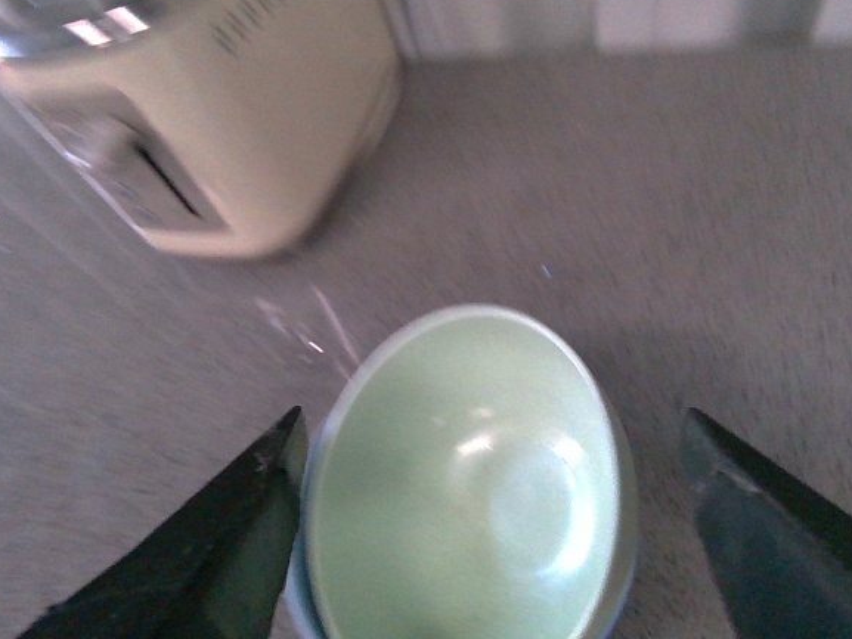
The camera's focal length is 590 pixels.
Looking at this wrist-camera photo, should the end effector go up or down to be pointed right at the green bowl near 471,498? Down.
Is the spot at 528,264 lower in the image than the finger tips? No.
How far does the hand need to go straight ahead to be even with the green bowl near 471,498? 9.4 centimetres.
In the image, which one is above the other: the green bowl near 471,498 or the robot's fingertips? The robot's fingertips.
